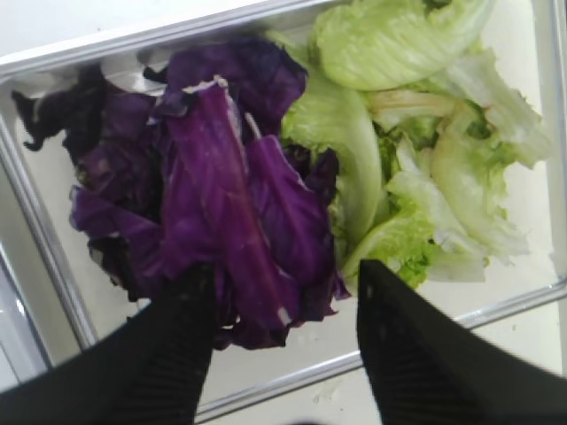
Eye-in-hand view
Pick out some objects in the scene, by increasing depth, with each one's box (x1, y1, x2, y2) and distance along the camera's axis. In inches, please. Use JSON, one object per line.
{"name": "purple cabbage leaf", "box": [12, 65, 112, 165], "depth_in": 5.8}
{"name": "green lettuce leaf", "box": [310, 0, 494, 91], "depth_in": 6.1}
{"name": "purple cabbage leaf", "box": [167, 36, 307, 135], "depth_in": 6.2}
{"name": "purple cabbage leaf", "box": [76, 91, 162, 222], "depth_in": 6.2}
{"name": "green lettuce leaf", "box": [282, 41, 388, 251], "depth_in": 6.4}
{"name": "purple cabbage leaf", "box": [246, 135, 340, 321], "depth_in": 6.5}
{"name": "purple cabbage leaf", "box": [305, 149, 339, 206], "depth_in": 6.6}
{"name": "green lettuce leaf", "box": [366, 89, 455, 136], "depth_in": 6.7}
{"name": "green lettuce leaf", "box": [431, 104, 528, 261], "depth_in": 6.8}
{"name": "green lettuce leaf", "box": [341, 202, 437, 291], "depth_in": 7.0}
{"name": "clear plastic tray", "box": [0, 0, 567, 421], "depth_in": 7.9}

